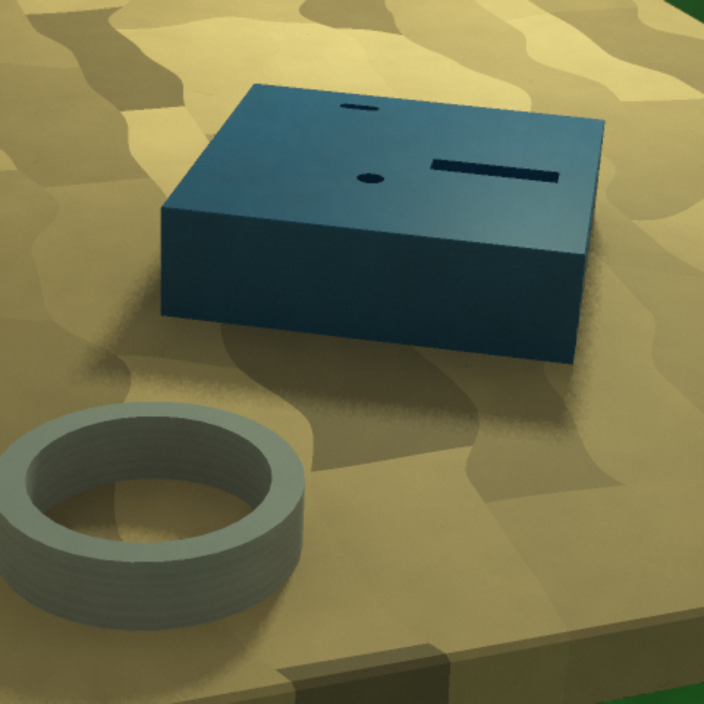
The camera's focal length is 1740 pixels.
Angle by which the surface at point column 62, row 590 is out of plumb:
0 degrees
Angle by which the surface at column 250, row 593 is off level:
90 degrees
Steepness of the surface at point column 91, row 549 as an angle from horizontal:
1 degree
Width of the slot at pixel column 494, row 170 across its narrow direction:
0.013 m
